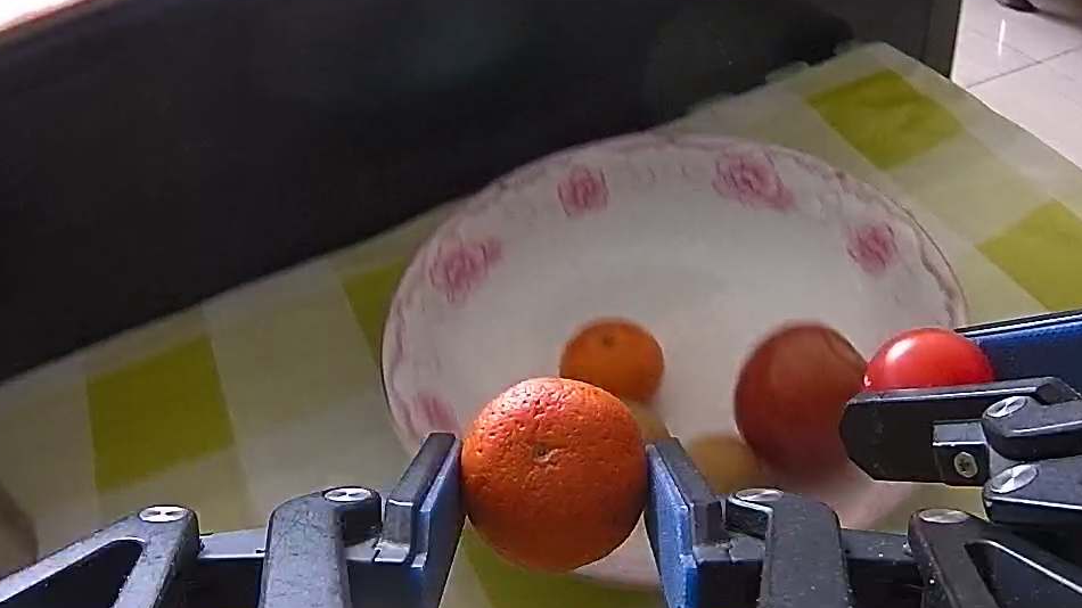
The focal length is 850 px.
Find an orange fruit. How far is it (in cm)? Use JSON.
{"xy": [555, 459], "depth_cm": 13.5}
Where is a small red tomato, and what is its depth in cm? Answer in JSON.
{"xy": [921, 356], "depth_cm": 16.1}
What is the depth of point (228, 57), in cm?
26.8
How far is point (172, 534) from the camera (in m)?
0.086
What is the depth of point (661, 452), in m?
0.138
